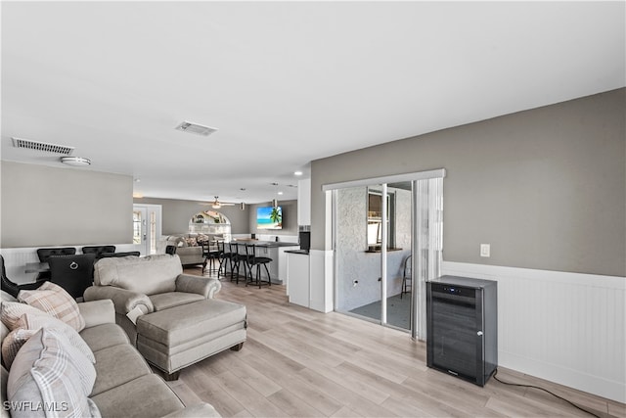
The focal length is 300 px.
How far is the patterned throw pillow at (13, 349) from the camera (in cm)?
147.5
